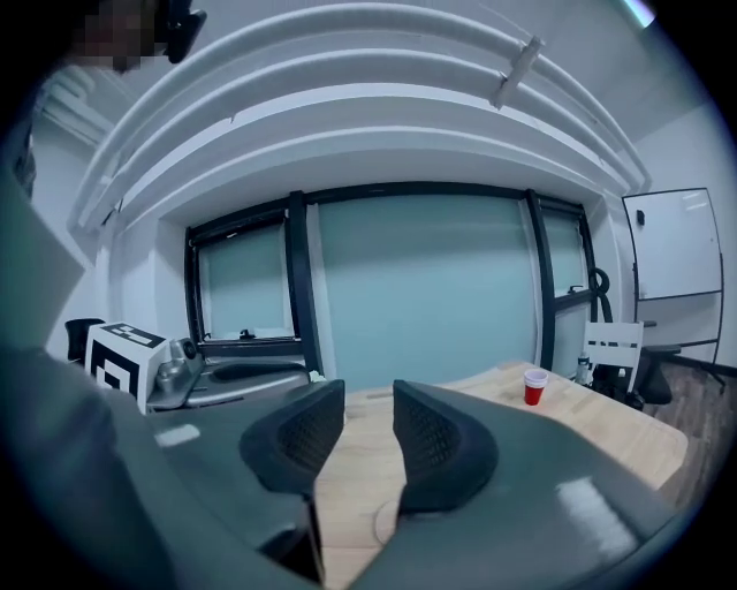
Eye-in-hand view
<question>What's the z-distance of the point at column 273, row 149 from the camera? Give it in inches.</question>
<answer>It's about 25.1 in away.</answer>
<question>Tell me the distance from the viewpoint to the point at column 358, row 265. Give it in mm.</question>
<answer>About 1003 mm.</answer>
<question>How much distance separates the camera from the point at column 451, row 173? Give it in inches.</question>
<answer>Roughly 32.9 in.</answer>
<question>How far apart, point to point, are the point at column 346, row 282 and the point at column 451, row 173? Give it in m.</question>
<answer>I get 0.912 m.</answer>
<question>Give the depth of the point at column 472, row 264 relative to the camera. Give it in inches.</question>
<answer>Looks like 39.4 in.</answer>
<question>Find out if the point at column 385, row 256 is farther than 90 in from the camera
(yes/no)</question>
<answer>No.</answer>
